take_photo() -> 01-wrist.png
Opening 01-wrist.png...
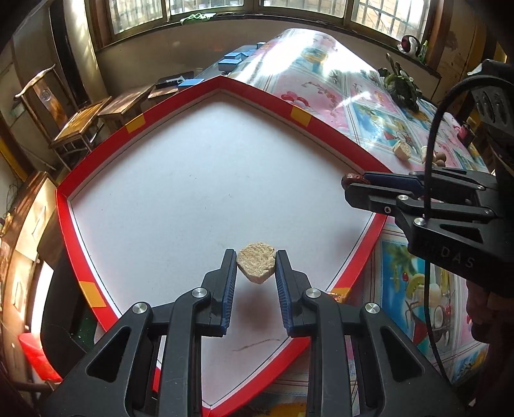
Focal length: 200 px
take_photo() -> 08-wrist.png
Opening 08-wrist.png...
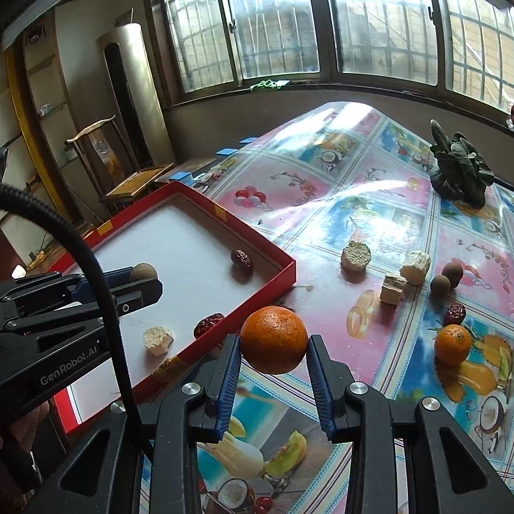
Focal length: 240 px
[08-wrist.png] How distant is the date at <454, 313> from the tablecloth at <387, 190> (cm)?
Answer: 24.0 cm
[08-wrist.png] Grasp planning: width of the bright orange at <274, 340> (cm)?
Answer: 3.3 cm
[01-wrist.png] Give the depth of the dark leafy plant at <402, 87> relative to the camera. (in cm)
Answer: 32.0 cm
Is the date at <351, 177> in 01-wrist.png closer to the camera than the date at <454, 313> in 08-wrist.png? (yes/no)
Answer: Yes
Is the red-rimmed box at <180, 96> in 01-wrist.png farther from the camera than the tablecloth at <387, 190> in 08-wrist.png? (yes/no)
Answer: No
